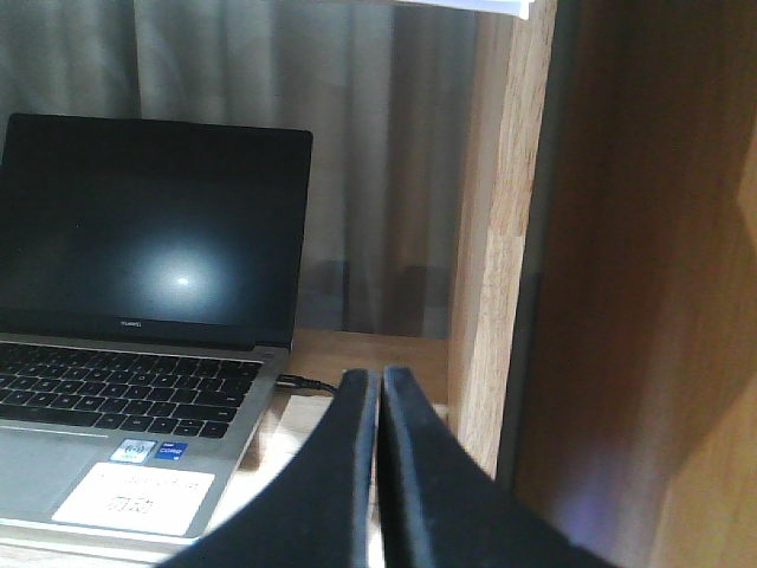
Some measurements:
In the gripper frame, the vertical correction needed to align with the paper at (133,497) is 0.186 m down.
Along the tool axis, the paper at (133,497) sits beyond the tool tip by 0.180 m.
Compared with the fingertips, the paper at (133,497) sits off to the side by 0.146 m to the left.
